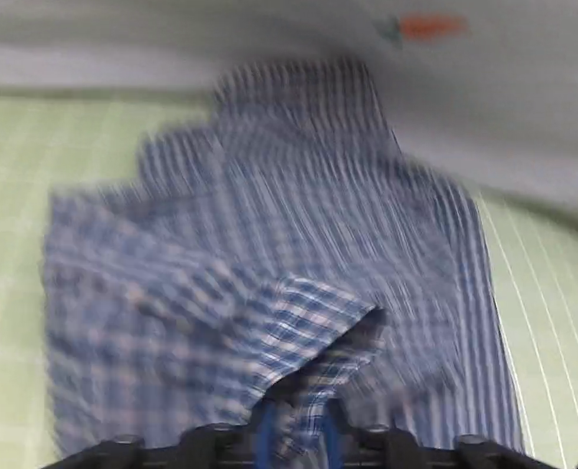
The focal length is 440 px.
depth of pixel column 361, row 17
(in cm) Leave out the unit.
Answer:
31.9
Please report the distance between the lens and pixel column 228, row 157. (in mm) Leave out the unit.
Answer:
320
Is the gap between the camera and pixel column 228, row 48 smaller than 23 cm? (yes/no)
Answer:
no
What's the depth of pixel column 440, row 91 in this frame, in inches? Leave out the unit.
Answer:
15.1
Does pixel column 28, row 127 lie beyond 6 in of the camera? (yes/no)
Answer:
yes
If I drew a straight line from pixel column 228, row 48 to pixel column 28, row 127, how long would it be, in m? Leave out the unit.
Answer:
0.188
